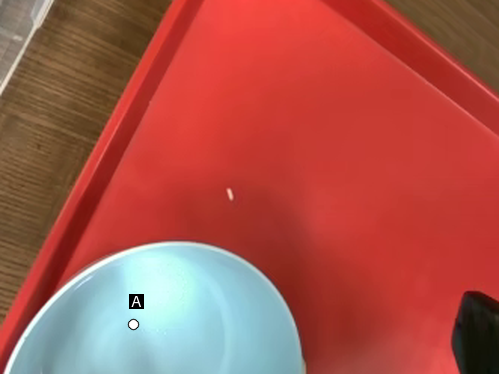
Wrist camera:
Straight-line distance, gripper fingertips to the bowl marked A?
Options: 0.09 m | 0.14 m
0.14 m

